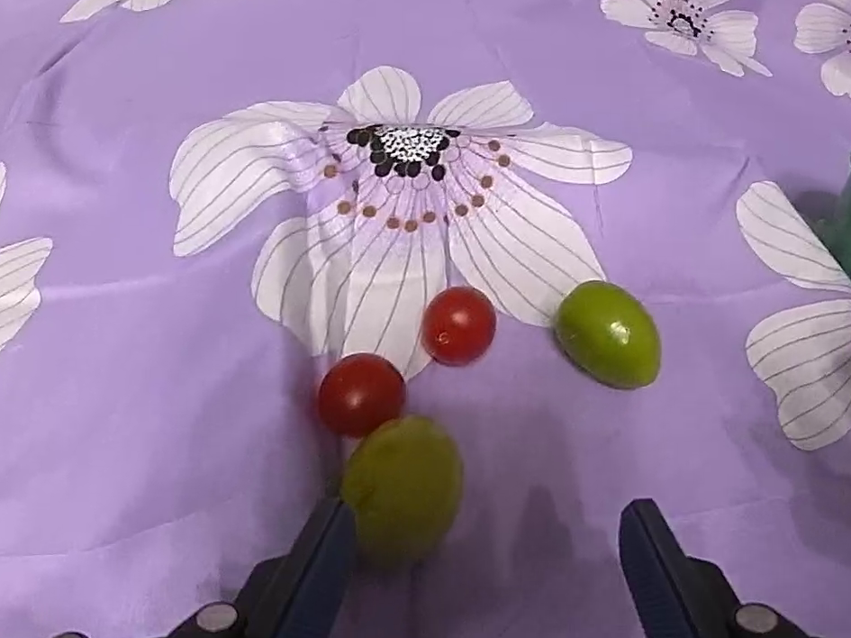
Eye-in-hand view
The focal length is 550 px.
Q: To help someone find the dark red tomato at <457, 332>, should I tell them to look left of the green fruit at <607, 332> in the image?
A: yes
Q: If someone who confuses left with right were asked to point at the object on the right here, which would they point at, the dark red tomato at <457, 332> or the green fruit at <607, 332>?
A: the dark red tomato
